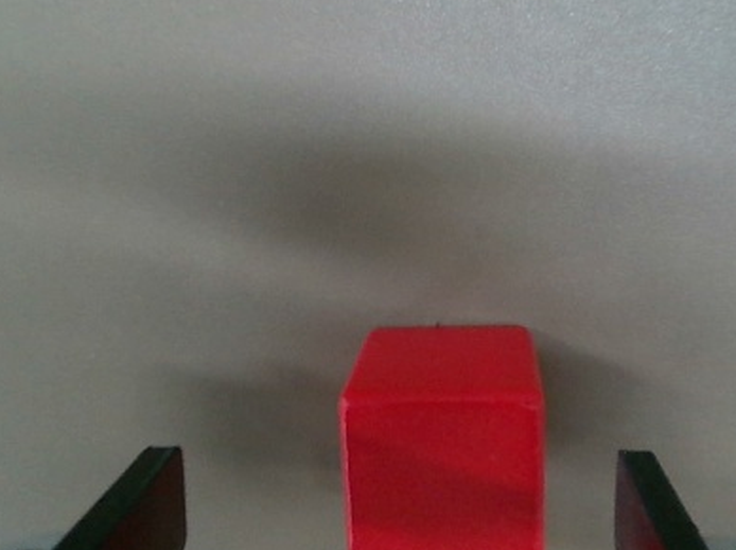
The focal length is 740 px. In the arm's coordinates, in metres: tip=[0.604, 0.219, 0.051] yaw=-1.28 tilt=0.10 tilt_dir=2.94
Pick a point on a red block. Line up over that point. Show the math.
Red block: pixel (439, 409)
Where the gripper would land: (402, 466)
Gap right in the image ~ 0.009 m
Gap up in the image ~ 0.016 m
Image right, in the arm's axes = (cos(yaw), sin(yaw)) = (cos(-1.28), sin(-1.28)) = (0.287, -0.958)
Image up, in the arm's axes = (-sin(yaw), cos(yaw)) = (0.958, 0.287)
Move = gap right * image right + gap up * image up = 0.009 * (0.287, -0.958) + 0.016 * (0.958, 0.287) = (0.018, -0.004) m
Goal = tip + move = (0.604, 0.219) + (0.018, -0.004) = (0.622, 0.215) m
Length of the move = sqrt(0.018**2 + (-0.004)**2) = 0.018 m
Lined up before the move (within 0.02 m)? 0.018 < 0.02, so yes
